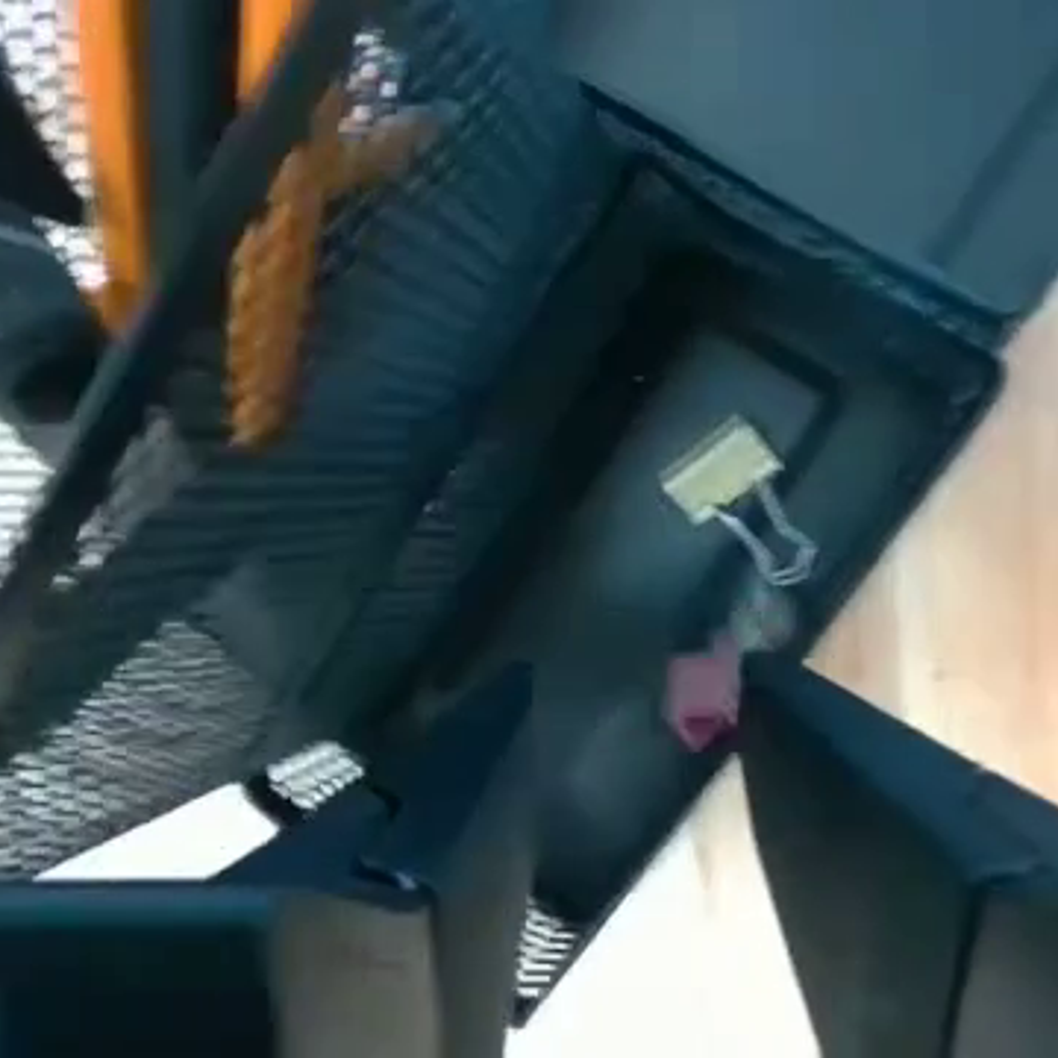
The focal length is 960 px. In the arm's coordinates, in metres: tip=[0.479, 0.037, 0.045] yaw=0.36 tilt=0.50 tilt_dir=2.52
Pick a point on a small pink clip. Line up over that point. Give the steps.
Small pink clip: at (703, 697)
Spot straight below the gripper: (695, 677)
Gap right in the image ≈ 0.001 m
Gap up in the image ≈ -0.003 m
Image right, in the arm's axes = (cos(yaw), sin(yaw)) = (cos(0.36), sin(0.36)) = (0.936, 0.352)
Image up, in the arm's axes = (-sin(yaw), cos(yaw)) = (-0.352, 0.936)
Move = gap right × image right + gap up × image up = 0.001 × (0.936, 0.352) + (-0.003) × (-0.352, 0.936) = (0.002, -0.002) m
Target = tip + move = (0.479, 0.037) + (0.002, -0.002) = (0.481, 0.035) m
Length of the move = √(0.002² + (-0.002)²) = 0.003 m
Lined up already (within 0.02 m)? 0.003 < 0.02, so yes
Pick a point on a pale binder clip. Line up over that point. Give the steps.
Pale binder clip: at (727, 486)
Spot straight below the gripper: (695, 677)
Gap right in the image ≈ 0.006 m
Gap up in the image ≈ 0.029 m
Image right, in the arm's axes = (cos(yaw), sin(yaw)) = (cos(0.36), sin(0.36)) = (0.936, 0.352)
Image up, in the arm's axes = (-sin(yaw), cos(yaw)) = (-0.352, 0.936)
Move = gap right × image right + gap up × image up = 0.006 × (0.936, 0.352) + 0.029 × (-0.352, 0.936) = (-0.005, 0.029) m
Target = tip + move = (0.479, 0.037) + (-0.005, 0.029) = (0.474, 0.066) m
Length of the move = √((-0.005)² + 0.029²) = 0.029 m
Lined up already (within 0.02 m)? 0.029 ≥ 0.02, so no
